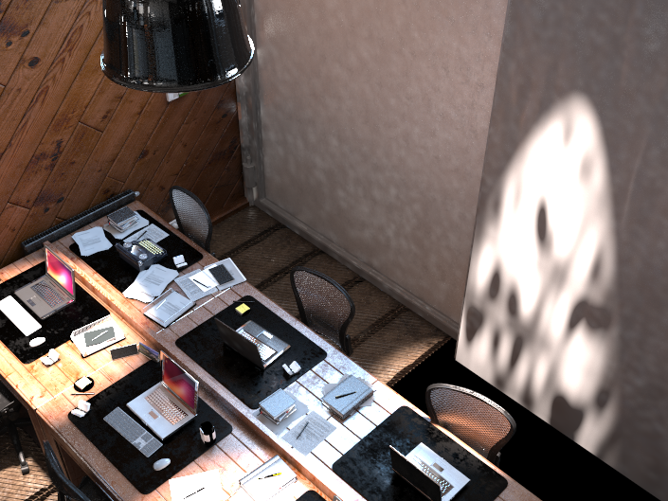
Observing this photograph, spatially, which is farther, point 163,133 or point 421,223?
point 163,133

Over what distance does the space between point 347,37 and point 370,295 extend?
2.23 metres

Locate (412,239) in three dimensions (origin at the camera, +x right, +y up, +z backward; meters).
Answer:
(0.63, 0.09, -6.74)

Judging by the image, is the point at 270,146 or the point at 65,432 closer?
the point at 65,432

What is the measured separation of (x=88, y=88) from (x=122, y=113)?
393mm

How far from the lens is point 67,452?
5.28m

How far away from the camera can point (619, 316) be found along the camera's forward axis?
5.08 m

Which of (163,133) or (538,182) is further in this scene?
(163,133)

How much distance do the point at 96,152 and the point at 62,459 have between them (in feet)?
7.88

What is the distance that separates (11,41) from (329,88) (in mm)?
2314

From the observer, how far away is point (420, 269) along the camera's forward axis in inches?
270

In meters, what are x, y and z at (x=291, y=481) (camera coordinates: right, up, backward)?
(-0.25, -1.37, -4.95)

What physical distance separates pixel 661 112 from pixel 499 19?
130cm

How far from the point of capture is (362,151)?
6.68 m

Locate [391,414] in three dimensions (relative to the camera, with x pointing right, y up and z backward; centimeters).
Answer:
(37, -105, -534)

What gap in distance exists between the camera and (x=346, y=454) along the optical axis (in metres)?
5.11

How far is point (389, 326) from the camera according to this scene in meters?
6.97

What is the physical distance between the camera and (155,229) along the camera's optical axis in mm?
6721

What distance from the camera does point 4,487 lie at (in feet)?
19.0

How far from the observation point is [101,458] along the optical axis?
5088mm

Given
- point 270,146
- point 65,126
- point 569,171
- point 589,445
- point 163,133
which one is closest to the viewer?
point 569,171

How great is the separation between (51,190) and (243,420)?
2527mm

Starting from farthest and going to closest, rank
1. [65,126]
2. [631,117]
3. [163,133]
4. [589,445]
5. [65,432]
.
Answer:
[163,133] > [65,126] > [589,445] > [65,432] > [631,117]
